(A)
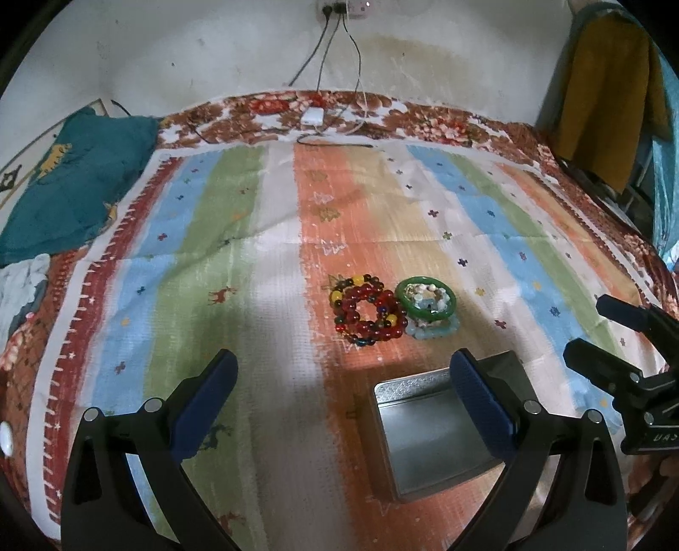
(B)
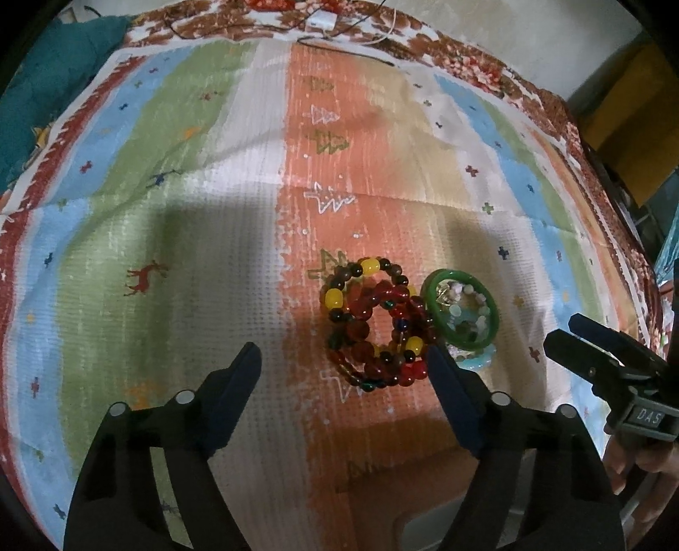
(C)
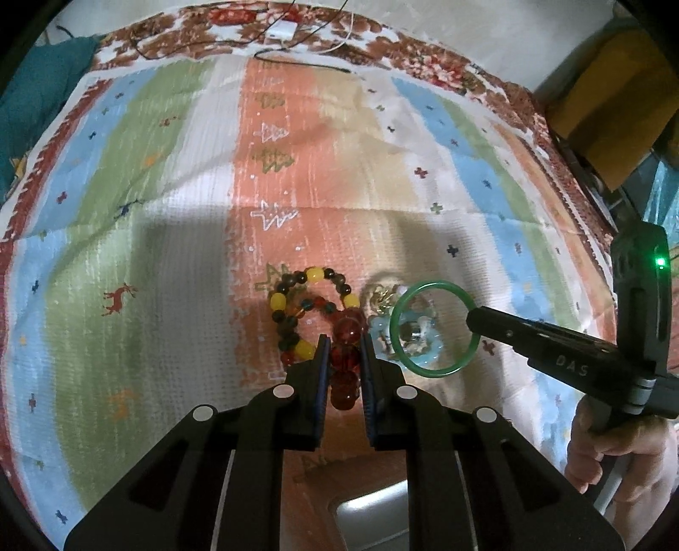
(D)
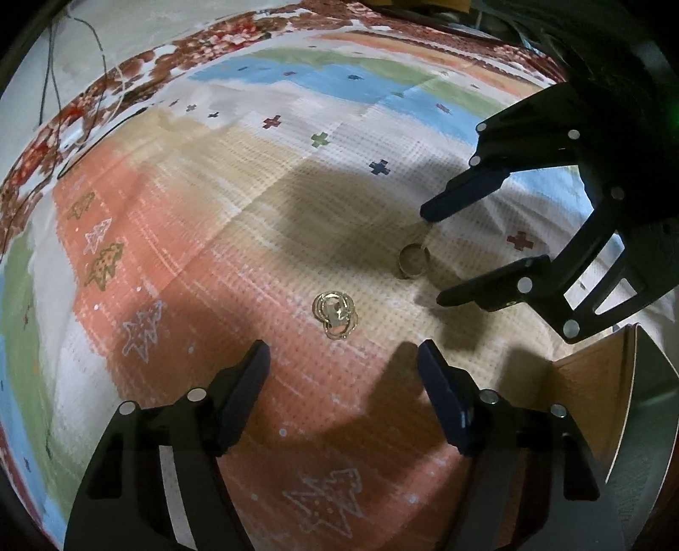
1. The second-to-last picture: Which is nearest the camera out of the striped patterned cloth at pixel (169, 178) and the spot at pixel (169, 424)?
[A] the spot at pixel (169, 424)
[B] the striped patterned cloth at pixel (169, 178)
A
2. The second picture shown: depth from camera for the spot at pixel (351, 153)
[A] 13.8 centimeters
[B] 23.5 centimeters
B
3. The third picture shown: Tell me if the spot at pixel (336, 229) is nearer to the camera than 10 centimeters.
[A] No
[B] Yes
A
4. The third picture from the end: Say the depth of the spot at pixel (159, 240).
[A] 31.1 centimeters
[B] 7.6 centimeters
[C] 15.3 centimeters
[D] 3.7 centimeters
C
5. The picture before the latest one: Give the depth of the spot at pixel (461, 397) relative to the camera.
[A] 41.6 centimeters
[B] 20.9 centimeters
B
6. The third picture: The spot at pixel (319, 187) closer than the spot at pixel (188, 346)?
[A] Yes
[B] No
B
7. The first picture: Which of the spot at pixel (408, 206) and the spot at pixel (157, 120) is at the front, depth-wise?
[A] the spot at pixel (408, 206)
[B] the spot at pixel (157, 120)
A
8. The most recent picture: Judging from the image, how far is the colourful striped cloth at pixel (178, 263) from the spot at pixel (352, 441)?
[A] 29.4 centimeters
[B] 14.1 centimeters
B
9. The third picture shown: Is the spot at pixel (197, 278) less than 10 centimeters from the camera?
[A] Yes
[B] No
B
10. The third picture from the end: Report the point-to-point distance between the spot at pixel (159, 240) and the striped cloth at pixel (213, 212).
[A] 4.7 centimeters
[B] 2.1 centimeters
A
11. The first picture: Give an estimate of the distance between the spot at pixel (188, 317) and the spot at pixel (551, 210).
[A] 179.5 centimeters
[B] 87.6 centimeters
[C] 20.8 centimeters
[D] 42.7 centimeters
B
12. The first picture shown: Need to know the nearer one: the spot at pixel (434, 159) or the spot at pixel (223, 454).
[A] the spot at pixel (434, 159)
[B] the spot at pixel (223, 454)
B
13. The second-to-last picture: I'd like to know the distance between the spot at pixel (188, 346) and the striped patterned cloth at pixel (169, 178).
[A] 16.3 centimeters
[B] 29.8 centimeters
A
